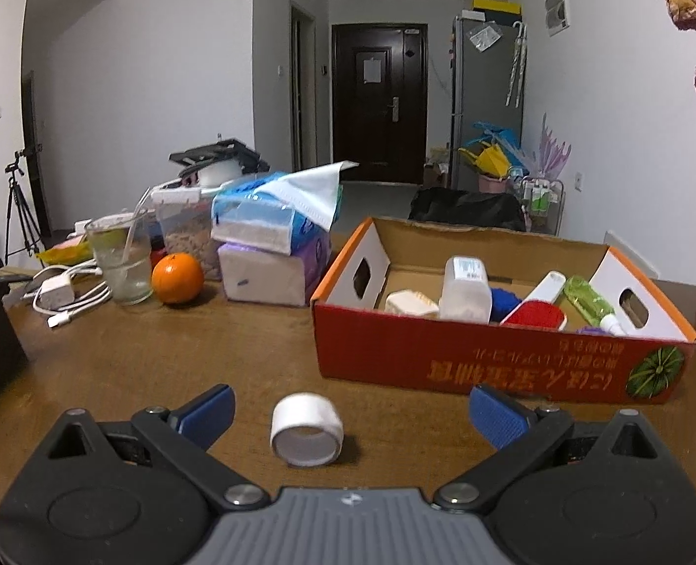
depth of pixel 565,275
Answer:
about 43 centimeters
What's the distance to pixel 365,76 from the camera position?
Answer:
about 415 centimeters
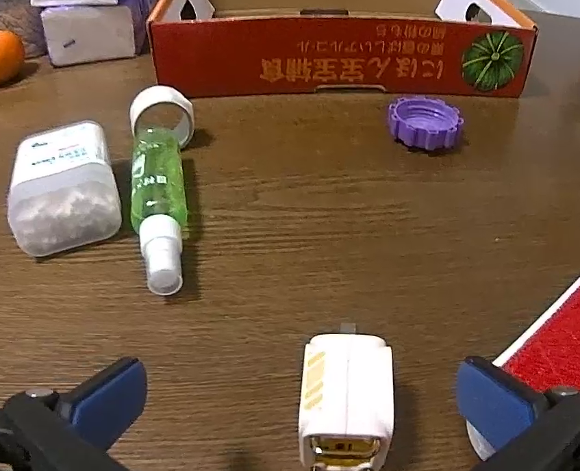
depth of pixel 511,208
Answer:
about 32 centimeters
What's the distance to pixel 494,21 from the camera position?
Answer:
about 46 centimeters
